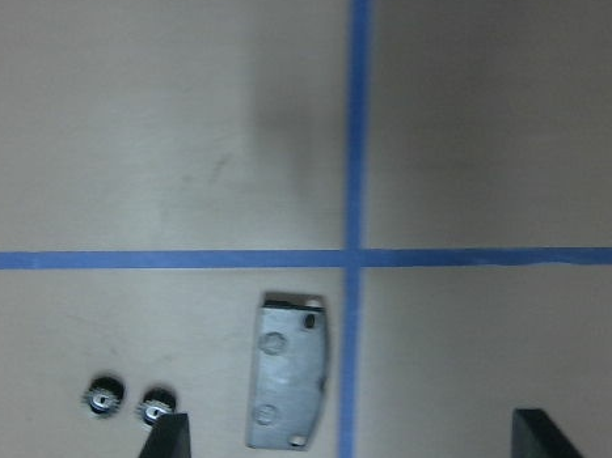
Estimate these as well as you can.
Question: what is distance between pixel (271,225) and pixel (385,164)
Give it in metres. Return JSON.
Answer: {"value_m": 0.071}

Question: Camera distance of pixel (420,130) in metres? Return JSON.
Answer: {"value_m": 0.320}

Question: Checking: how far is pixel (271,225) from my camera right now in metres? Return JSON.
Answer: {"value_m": 0.335}

